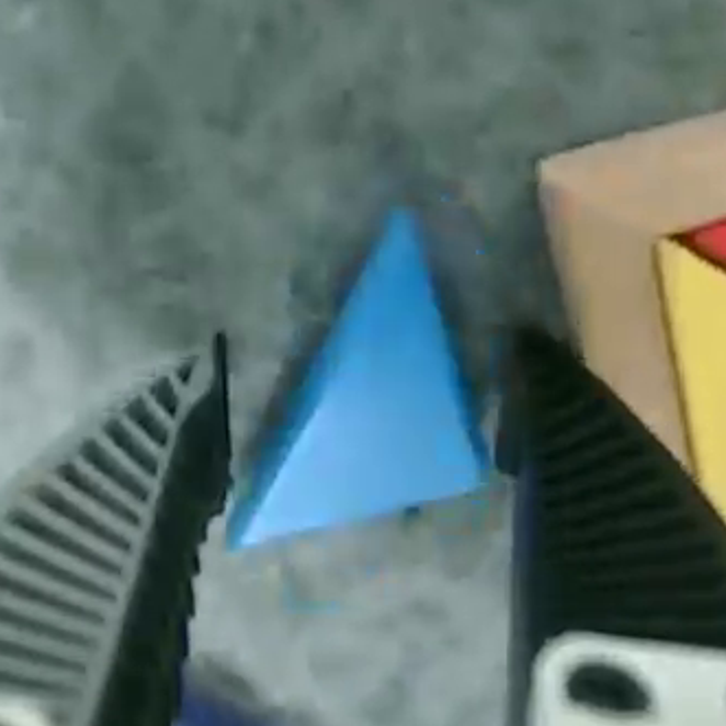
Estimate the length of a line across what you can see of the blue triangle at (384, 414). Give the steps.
True size ≈ 2.4 cm
Opposite edges: (308, 373), (485, 469)
Size in pixels = √((485 − 308)² + (469 − 373)²) = 201 px
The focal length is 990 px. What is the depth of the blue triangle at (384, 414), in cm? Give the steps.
Distance from the camera = focal length × true size / size in pixels = 990 × 2.4 / 201 = 11.8 cm
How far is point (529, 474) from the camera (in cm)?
10.0
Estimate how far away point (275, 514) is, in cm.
11.9
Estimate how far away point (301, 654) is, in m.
0.131
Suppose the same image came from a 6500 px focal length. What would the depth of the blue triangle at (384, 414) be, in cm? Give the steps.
Distance from the camera = focal length × true size / size in pixels = 6500 × 2.4 / 201 = 77.6 cm
